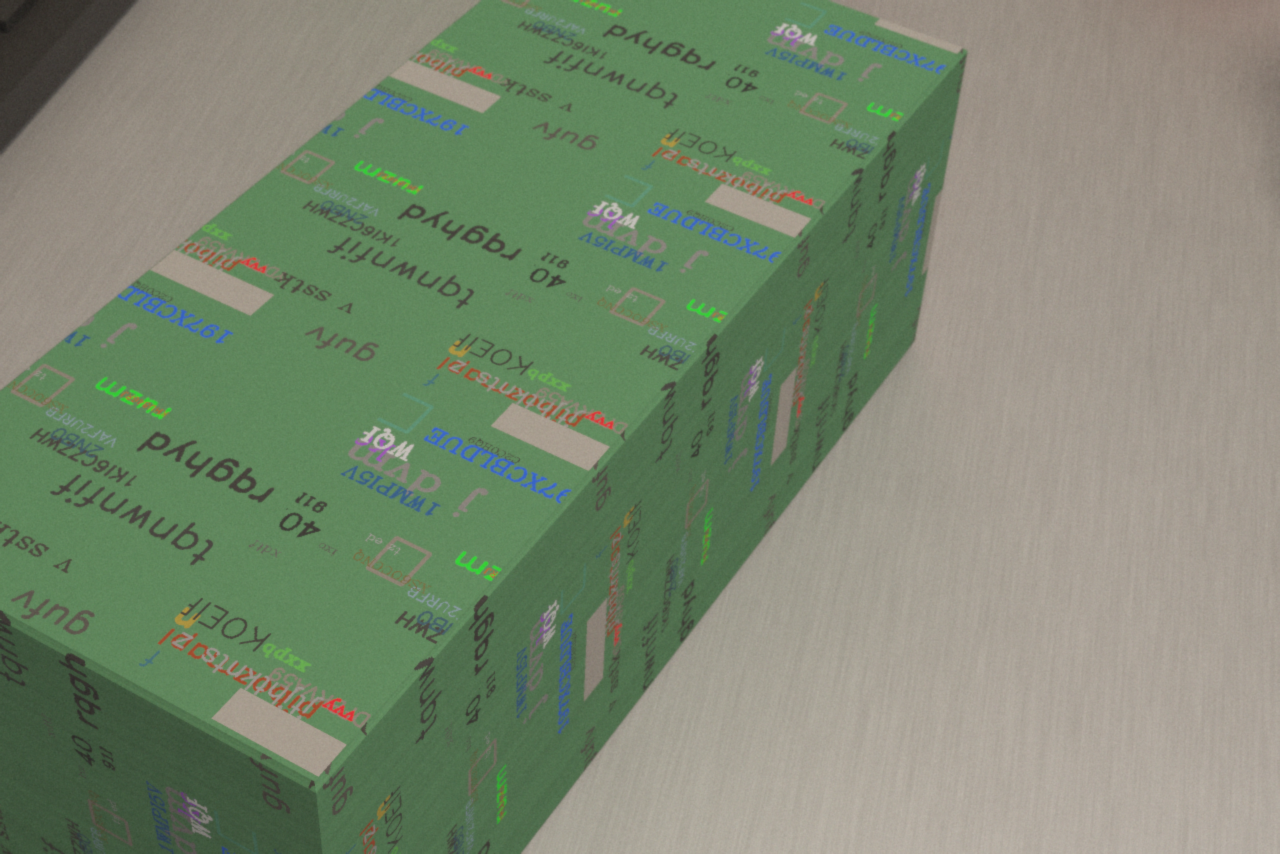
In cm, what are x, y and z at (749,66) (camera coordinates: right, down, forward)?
(1.9, -6.1, 35.5)

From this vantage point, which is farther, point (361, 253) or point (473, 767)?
point (361, 253)

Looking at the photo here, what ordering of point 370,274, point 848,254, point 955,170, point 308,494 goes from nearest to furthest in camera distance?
point 308,494, point 370,274, point 848,254, point 955,170

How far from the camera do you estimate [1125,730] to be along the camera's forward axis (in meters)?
0.344

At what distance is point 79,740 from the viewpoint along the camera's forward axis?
27.1 cm

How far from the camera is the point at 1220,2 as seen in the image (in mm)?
505

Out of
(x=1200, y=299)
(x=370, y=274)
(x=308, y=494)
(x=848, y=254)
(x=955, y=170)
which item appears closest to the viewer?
(x=308, y=494)

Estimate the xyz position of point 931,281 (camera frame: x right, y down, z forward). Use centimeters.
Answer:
(5.9, -2.9, 42.5)

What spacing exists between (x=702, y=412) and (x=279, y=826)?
94 millimetres

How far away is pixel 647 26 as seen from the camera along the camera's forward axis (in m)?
0.363

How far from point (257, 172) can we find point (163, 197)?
2.0cm

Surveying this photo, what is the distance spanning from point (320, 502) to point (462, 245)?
0.057 meters

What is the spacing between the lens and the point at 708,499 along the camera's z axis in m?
0.334

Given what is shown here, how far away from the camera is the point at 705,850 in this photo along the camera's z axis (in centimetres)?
32.3

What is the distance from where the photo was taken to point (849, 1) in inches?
19.60

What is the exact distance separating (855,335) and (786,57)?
1.98 inches

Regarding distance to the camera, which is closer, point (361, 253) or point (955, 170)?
point (361, 253)

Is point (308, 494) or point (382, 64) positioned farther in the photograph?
point (382, 64)

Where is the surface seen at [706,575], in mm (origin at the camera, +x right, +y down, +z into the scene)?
(11, 25, 349)

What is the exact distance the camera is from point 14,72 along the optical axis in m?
0.439

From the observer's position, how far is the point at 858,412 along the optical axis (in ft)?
1.291

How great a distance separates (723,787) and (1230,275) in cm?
17.0

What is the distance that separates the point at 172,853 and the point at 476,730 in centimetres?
4.3
